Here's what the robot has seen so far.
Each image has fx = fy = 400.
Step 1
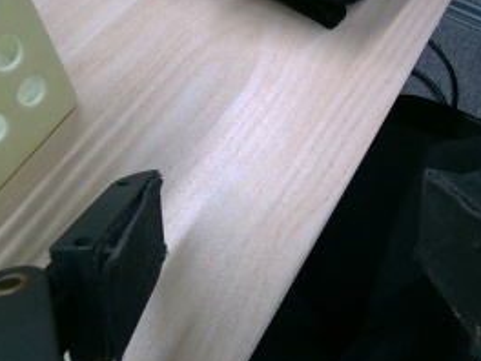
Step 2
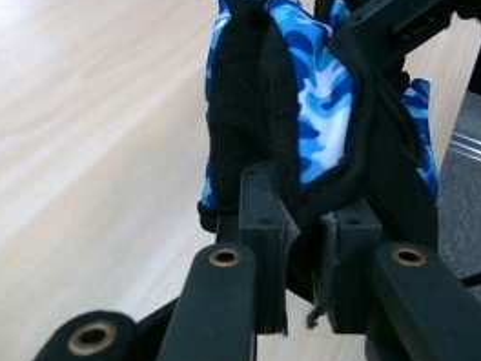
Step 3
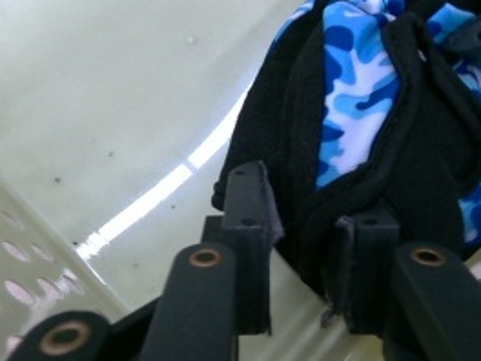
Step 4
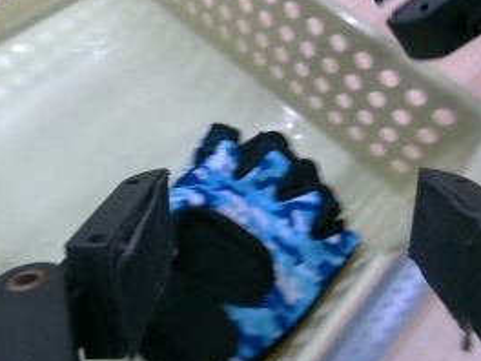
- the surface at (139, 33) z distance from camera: 27 centimetres
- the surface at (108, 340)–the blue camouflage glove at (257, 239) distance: 12 centimetres
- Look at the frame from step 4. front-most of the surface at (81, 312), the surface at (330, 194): the surface at (81, 312)
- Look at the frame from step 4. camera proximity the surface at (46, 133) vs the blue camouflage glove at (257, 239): the blue camouflage glove at (257, 239)
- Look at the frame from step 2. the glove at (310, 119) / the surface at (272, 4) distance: 4 centimetres
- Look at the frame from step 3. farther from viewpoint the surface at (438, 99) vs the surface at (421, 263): the surface at (438, 99)
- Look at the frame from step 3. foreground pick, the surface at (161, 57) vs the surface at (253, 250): the surface at (253, 250)
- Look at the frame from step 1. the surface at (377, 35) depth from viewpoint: 16 centimetres
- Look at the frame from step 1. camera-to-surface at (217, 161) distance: 13 centimetres
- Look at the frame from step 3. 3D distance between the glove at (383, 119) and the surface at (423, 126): 1 centimetre
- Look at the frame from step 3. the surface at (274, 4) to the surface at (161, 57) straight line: 6 centimetres
